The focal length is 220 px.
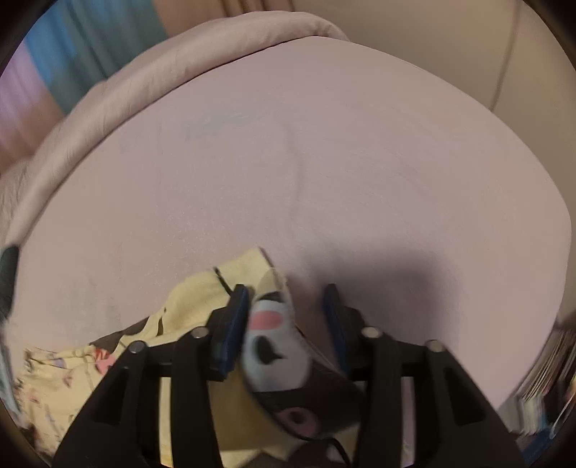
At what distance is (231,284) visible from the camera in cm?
13.4

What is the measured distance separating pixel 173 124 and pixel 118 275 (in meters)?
0.231

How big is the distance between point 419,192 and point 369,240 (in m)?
0.058

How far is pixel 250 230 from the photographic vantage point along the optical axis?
15.4 cm

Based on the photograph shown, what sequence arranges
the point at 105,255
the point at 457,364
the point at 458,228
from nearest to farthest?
the point at 457,364
the point at 458,228
the point at 105,255

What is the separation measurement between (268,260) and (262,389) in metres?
0.085

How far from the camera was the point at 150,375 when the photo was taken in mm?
56

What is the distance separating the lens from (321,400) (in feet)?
0.202

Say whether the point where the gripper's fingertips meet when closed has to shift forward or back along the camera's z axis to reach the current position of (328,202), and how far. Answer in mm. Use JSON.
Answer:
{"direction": "forward", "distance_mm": 22}

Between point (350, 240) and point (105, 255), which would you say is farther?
point (105, 255)

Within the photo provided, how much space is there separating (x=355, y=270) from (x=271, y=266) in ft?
0.169

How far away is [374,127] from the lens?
7.02 inches

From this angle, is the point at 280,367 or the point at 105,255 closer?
the point at 280,367

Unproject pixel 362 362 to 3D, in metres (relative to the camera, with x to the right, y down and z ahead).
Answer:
(0.025, 0.044, 0.065)

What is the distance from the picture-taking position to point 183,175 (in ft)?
0.660

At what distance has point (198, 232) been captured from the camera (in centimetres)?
16.3

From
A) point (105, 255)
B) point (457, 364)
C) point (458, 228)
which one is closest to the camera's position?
point (457, 364)

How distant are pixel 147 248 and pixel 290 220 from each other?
0.131 m

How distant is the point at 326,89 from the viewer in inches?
8.80

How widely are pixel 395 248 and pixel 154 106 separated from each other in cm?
49.0

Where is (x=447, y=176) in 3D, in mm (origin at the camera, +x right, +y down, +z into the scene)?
(130, -49, 142)

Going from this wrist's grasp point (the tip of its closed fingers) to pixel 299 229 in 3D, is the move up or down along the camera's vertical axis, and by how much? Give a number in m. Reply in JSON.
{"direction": "up", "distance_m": 0.041}

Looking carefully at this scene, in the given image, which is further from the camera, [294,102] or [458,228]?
[294,102]

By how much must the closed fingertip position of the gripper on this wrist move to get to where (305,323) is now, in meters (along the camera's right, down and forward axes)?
(0.009, 0.013, -0.011)

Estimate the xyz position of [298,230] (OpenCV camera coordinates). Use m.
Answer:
(0.007, -0.004, 0.146)

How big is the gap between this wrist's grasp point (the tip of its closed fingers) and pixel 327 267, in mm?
29

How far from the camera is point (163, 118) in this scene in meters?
0.292
